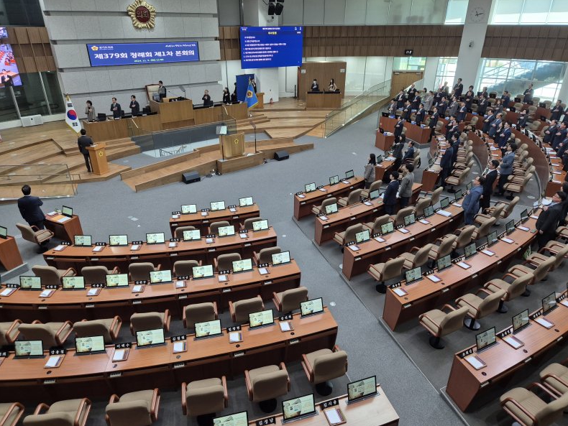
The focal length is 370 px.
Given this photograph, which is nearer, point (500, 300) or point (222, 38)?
point (500, 300)

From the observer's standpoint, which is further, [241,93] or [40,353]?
[241,93]

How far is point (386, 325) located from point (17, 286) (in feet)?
21.1

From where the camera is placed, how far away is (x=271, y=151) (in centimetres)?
1518

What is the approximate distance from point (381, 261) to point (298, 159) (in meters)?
7.89

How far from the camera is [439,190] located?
9.86 m

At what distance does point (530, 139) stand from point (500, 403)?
1179 centimetres

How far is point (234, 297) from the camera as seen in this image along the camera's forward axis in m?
6.72

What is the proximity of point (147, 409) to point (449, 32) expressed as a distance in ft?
78.9

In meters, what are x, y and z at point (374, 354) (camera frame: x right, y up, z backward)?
(1.44, -2.26, -5.85)

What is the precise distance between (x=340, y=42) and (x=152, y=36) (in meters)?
11.5

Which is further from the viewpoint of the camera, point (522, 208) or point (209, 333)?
point (522, 208)

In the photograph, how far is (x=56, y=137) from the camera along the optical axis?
14560 mm

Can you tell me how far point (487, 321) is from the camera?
21.2ft

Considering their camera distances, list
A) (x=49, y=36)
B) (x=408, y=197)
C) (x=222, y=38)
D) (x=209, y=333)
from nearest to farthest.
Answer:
1. (x=209, y=333)
2. (x=408, y=197)
3. (x=49, y=36)
4. (x=222, y=38)

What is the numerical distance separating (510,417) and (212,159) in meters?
11.7

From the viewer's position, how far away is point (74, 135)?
1471 centimetres

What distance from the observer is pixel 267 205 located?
11.0 meters

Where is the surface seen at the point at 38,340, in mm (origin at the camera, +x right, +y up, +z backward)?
(-3577, -1854, -5341)

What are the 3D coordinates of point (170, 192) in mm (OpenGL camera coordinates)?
(-3705, 681, -11993)

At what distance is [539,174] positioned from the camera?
476 inches

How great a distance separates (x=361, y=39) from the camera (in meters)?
22.5

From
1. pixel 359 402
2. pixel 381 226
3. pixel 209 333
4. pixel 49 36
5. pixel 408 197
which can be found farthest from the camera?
pixel 49 36
